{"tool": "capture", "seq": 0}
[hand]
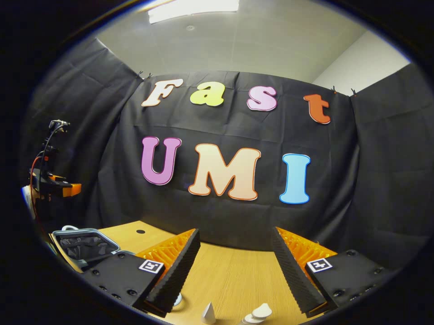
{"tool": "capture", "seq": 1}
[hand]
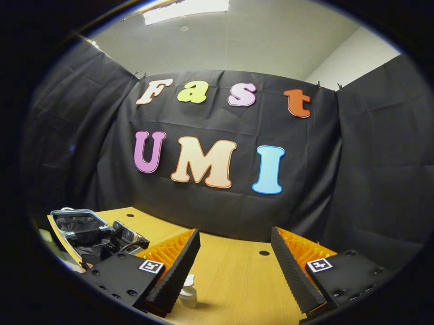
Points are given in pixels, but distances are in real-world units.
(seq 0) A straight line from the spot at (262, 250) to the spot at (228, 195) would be 43 centimetres long.
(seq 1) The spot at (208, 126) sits 90 centimetres from the camera.
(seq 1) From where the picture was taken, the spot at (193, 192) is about 85 centimetres away.
